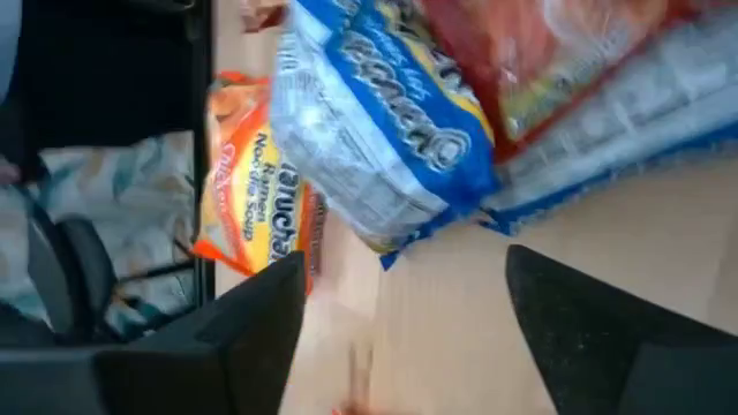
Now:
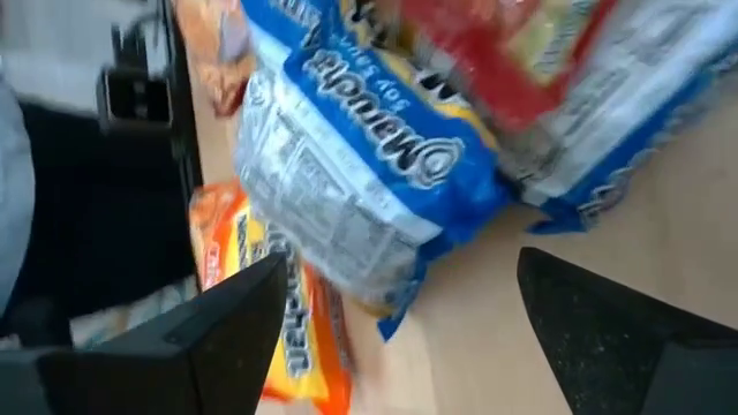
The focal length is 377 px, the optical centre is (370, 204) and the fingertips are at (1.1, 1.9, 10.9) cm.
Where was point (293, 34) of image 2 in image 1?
[331, 14]
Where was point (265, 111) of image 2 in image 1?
[302, 78]
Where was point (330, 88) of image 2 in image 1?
[365, 76]
